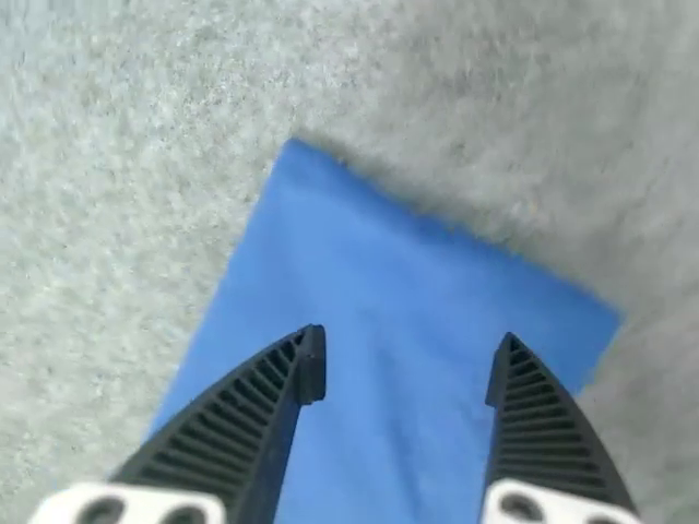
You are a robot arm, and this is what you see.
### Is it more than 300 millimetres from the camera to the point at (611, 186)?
No

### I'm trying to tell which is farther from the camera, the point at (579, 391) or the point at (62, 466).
The point at (62, 466)

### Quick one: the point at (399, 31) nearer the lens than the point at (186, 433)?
No

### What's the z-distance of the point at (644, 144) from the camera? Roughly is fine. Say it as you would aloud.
One hundred ninety-two millimetres

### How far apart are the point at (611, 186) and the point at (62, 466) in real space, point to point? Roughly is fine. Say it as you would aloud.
Two hundred ninety-eight millimetres

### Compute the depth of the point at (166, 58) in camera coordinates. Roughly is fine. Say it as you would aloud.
Two hundred twenty-seven millimetres

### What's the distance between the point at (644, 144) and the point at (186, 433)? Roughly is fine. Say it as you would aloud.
One hundred ninety-one millimetres

